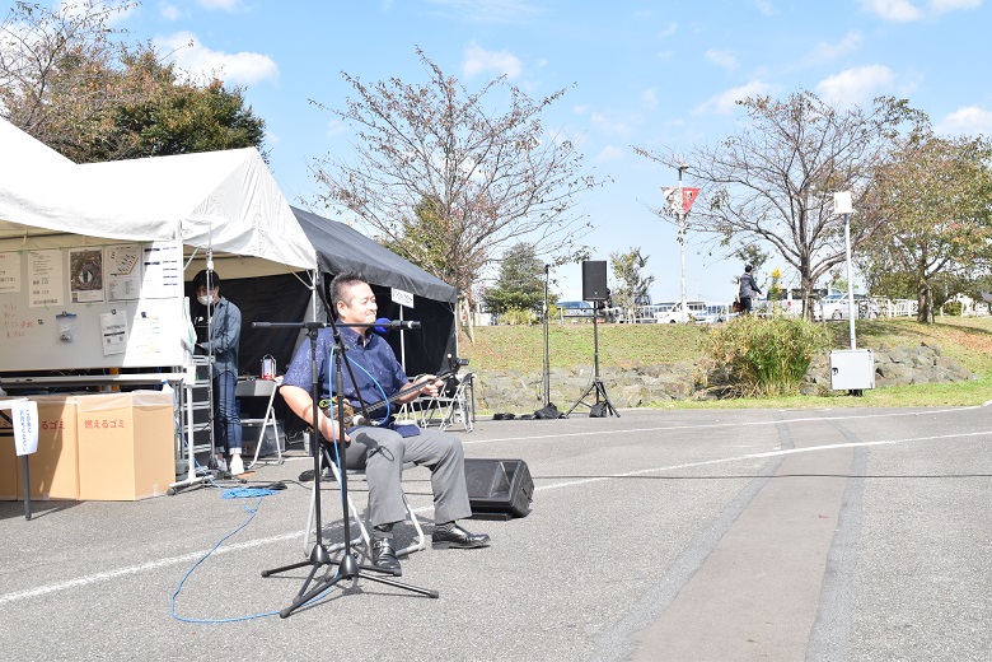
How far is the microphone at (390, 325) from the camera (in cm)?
471.9
